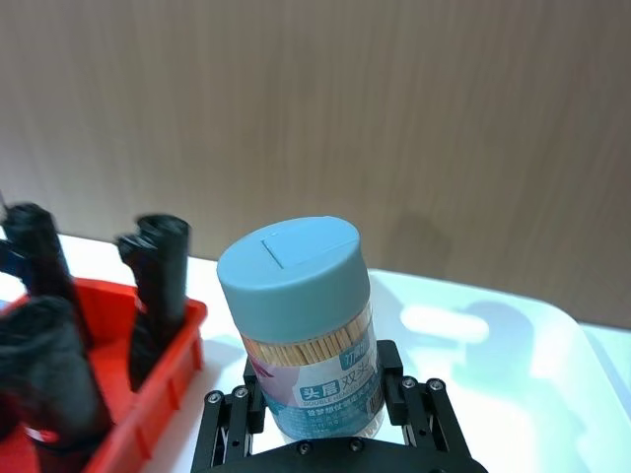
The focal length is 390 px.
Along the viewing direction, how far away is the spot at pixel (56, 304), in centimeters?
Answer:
23.0
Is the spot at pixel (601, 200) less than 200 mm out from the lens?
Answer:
No.
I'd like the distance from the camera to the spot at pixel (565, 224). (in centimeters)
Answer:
44.0
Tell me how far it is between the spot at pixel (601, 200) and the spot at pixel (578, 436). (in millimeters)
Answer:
255
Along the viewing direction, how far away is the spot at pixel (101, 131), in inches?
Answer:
19.6
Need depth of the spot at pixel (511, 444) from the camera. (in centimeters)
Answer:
34.6
